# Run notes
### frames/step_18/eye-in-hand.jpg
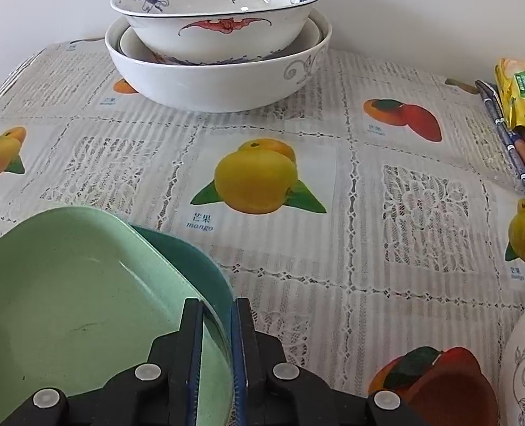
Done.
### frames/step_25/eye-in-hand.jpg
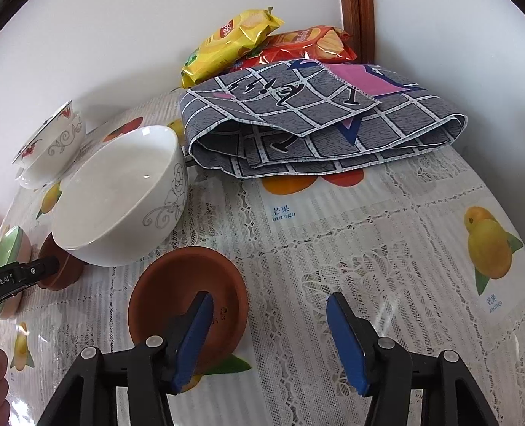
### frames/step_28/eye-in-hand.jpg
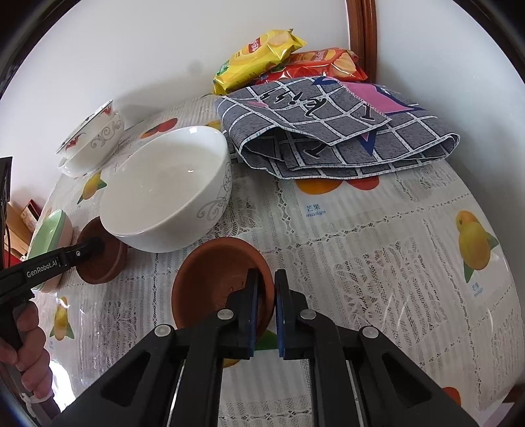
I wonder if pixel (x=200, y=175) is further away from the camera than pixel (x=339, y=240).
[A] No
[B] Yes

B

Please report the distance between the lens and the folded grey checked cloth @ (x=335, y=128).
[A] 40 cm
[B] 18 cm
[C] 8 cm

B

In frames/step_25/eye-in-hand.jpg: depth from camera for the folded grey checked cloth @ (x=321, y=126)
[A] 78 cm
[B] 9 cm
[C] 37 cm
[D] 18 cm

D

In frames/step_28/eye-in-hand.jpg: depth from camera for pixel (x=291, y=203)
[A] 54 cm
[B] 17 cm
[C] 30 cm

B

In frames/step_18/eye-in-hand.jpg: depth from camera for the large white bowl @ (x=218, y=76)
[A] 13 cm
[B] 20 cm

B

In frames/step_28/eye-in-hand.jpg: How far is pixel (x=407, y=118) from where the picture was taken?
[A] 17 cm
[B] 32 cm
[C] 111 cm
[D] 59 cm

A

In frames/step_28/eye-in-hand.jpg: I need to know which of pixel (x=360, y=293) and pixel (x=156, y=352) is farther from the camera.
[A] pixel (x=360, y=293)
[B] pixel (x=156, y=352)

A

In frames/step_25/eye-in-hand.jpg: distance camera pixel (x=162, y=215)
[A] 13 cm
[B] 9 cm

A

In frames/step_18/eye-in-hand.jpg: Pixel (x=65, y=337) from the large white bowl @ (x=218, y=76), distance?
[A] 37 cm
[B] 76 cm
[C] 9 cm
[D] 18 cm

D

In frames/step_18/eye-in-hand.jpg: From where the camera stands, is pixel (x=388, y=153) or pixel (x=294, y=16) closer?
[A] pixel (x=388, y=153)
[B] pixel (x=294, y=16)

B

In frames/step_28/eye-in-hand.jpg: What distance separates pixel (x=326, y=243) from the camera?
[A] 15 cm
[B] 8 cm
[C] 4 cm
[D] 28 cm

A

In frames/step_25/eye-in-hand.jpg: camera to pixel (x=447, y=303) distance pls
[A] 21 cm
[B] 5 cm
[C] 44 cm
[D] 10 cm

D

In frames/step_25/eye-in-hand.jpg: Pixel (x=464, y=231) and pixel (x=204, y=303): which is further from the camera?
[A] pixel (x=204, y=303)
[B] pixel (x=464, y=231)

B

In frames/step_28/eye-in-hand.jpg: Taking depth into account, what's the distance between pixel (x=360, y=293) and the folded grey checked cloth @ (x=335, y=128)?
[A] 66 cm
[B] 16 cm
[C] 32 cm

B

